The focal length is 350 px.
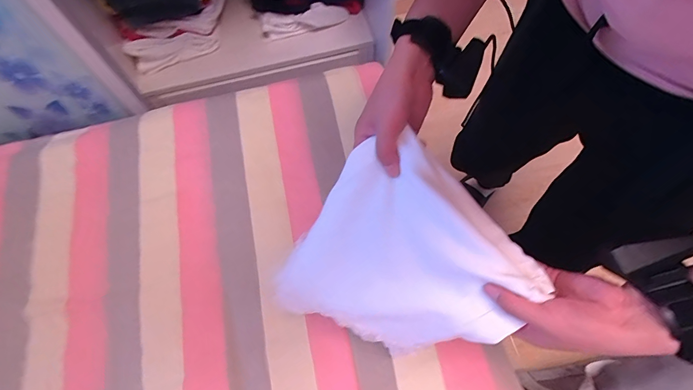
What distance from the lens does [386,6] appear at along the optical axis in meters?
1.04

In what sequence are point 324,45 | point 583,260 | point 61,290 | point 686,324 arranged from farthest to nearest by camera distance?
point 324,45 > point 61,290 > point 583,260 > point 686,324

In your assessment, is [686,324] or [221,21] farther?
[221,21]

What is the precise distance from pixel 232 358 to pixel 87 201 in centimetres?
46.0

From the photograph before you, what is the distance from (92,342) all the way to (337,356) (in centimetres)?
47.0

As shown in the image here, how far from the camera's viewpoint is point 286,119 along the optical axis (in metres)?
0.84

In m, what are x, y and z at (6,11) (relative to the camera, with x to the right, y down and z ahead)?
(-0.641, -0.344, 0.662)

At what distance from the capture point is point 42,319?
2.327 feet

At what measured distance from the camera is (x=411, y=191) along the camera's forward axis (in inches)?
15.39

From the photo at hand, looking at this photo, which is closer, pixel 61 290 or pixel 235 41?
pixel 61 290

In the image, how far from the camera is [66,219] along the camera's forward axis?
782 millimetres

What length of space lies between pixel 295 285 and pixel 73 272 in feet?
1.58

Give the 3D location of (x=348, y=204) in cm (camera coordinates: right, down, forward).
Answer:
(0.2, 1.2, 42.8)

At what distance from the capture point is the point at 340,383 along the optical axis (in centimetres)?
63.9

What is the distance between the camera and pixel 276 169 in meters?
0.81

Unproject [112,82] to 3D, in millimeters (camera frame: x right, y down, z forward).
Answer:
(-603, -288, 904)

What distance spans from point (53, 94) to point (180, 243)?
1.682 ft

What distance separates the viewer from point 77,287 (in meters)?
0.68

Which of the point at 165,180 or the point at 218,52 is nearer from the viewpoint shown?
the point at 165,180

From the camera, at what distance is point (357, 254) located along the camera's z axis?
443 mm

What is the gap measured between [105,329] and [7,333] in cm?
16.9

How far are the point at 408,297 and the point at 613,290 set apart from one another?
0.20 m

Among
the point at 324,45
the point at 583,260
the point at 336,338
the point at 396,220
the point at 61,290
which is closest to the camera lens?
the point at 396,220
